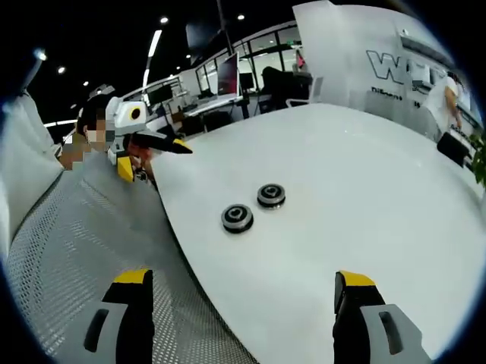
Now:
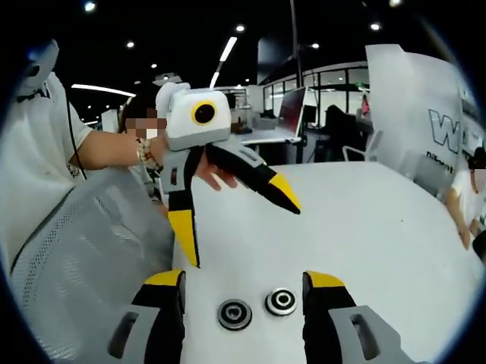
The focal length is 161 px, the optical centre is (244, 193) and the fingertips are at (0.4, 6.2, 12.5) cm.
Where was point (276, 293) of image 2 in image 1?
[264, 189]
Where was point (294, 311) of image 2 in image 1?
[284, 200]
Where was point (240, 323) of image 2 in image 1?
[244, 220]
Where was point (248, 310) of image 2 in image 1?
[247, 208]
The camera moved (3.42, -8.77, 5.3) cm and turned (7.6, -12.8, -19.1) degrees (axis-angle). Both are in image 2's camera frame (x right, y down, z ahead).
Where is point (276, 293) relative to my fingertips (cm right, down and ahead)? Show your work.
Match in image 1: (264, 189)
Lens distortion: too large to triangulate
Depth by eye ≈ 17.9 cm
Right of the camera ≈ 4.2 cm
Down from the camera ≈ 13.1 cm
From the fingertips = (right, down, depth) − fingertips = (4.2, 13.1, 17.9) − (0.4, 6.2, 12.5) = (3.8, 6.9, 5.4) cm
Would the fingertips close on that exact spot? no
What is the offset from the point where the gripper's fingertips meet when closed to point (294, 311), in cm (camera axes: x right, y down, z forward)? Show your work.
Match in image 1: (284, 200)
Lens distortion: too large to triangulate
Depth by eye ≈ 16.1 cm
Right of the camera ≈ 6.4 cm
Down from the camera ≈ 15.3 cm
From the fingertips = (right, down, depth) − fingertips = (6.4, 15.3, 16.1) − (0.4, 6.2, 12.5) = (6.0, 9.1, 3.6) cm
Would the fingertips close on that exact spot? no
